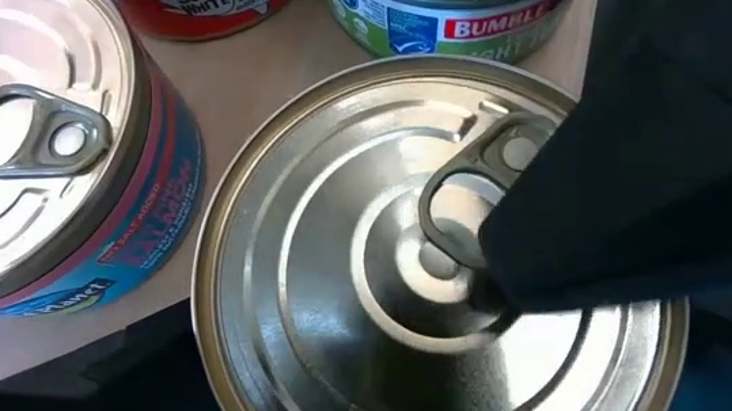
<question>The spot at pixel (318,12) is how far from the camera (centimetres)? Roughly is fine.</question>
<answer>Roughly 14 cm.</answer>
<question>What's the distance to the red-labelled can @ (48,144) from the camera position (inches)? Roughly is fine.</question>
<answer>Roughly 3 in.</answer>
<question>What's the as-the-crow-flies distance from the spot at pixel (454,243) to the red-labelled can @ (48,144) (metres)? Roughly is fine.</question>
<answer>Roughly 0.08 m.</answer>
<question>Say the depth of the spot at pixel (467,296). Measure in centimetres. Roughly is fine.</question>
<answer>Roughly 8 cm.</answer>
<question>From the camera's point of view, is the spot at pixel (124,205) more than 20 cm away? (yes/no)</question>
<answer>No.</answer>
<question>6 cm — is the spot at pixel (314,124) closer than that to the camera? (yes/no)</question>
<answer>No.</answer>
